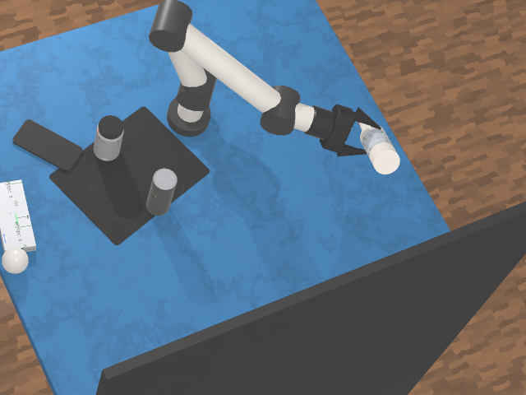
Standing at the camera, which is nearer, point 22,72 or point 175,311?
point 175,311

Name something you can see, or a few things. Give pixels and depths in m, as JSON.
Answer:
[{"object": "can", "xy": [161, 192], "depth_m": 3.040}, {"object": "phone", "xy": [47, 145], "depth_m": 3.162}]

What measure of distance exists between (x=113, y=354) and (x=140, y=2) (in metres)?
1.635

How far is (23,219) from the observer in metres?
3.047

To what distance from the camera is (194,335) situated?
246.9 centimetres

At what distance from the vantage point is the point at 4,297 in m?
3.772

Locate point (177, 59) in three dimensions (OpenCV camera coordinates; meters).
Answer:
(-0.187, -0.300, 3.025)

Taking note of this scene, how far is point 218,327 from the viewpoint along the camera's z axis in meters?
2.485

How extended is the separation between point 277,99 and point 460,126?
1.380 meters

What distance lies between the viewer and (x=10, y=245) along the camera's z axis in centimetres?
301.2

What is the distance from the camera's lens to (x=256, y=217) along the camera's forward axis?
125.60 inches

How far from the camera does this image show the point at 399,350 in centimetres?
327.7

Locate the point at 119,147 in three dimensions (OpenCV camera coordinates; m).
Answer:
(-0.326, -0.113, 3.153)

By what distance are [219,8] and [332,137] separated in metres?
0.526

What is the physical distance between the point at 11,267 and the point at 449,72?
1.914 meters

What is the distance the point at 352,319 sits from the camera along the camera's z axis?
111.37 inches

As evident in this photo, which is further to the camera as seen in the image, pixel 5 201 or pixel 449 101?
pixel 449 101

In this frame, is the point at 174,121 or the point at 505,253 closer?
the point at 505,253
